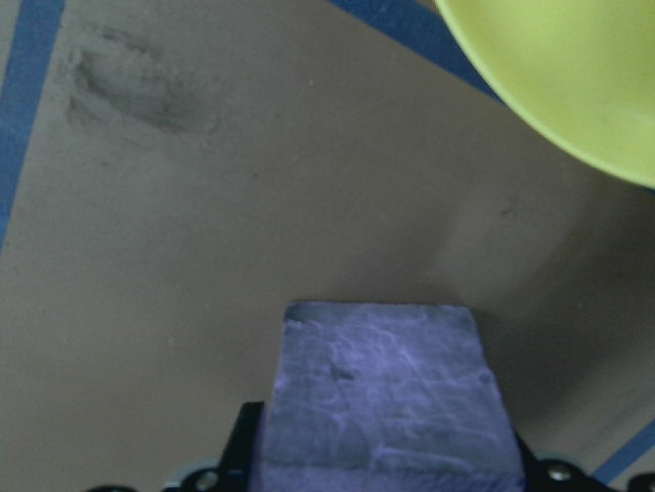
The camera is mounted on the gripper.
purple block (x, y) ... column 384, row 394
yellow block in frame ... nope
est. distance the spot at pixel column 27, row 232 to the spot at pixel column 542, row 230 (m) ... 0.160
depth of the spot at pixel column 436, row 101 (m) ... 0.128
